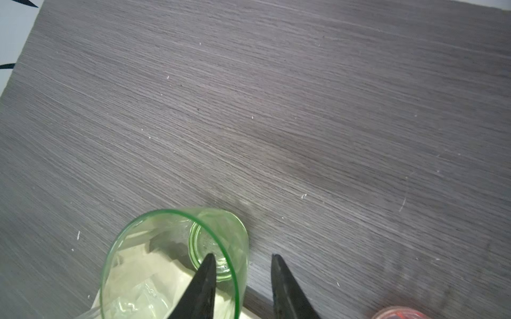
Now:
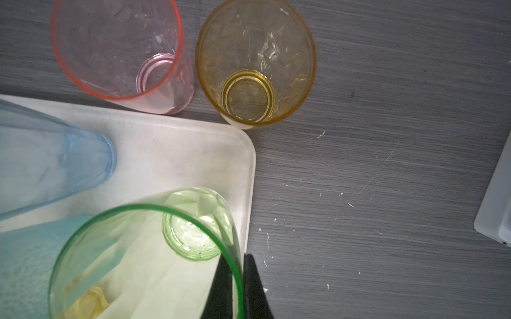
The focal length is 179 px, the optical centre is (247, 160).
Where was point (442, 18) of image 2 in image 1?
out of view
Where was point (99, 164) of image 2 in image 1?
out of view
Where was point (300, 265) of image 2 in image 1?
out of view
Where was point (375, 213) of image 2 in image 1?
out of view
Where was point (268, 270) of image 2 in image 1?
out of view
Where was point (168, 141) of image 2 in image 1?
out of view
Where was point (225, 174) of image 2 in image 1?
out of view
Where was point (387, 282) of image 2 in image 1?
out of view
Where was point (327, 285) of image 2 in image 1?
out of view
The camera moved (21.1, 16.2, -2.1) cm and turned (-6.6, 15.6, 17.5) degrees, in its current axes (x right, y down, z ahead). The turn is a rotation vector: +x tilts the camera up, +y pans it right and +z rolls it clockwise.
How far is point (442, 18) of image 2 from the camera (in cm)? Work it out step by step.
Same point in image 1: out of view, so can't triangulate
Depth by eye ~ 22.1 cm
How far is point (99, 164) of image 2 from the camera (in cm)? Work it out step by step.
Same point in image 1: out of view, so can't triangulate
Depth by eye ~ 18.1 cm
